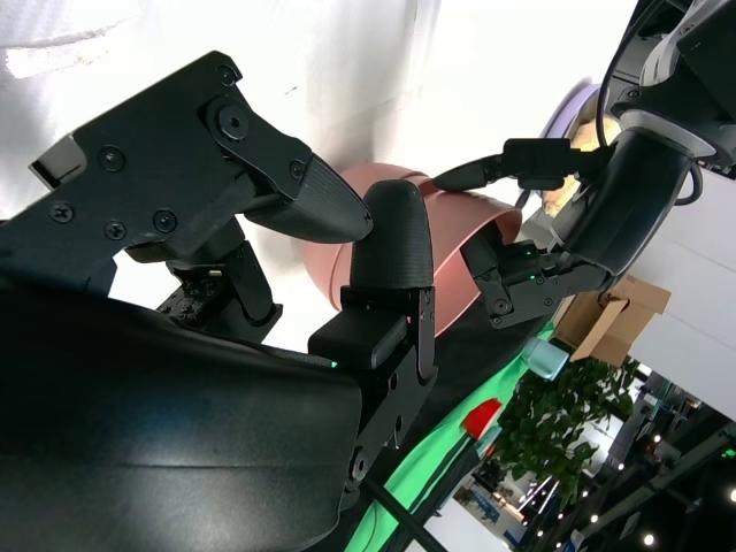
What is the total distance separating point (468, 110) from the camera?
1.493 ft

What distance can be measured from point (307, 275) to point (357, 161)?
0.102m

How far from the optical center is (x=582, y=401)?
3622mm

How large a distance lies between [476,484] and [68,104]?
5.267m

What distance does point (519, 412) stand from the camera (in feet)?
11.777

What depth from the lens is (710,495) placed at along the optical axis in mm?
4138

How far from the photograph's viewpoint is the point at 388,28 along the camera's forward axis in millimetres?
301

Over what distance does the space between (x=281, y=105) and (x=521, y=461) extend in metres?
3.785

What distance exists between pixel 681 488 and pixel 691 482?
0.125m

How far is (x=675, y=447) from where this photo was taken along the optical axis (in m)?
4.755

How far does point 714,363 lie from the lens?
6.707 feet

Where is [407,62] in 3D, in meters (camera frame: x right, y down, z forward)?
(0.027, -0.162, 0.337)

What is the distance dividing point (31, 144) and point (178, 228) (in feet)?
0.502

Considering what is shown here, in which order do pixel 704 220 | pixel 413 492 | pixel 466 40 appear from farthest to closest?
1. pixel 704 220
2. pixel 413 492
3. pixel 466 40

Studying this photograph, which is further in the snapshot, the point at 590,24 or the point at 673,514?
the point at 673,514

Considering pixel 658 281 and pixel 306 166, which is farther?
pixel 658 281

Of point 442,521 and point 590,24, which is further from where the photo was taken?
point 442,521

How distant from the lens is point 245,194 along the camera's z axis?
8.3 centimetres

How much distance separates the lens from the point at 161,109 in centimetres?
7.1

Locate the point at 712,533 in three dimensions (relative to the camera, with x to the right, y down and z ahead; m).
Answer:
(3.067, 2.283, 4.031)

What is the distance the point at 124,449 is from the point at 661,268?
2.349 metres

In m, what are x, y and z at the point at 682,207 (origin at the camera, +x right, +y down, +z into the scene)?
(1.287, -0.296, 1.854)

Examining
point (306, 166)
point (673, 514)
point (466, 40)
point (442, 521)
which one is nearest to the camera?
point (306, 166)
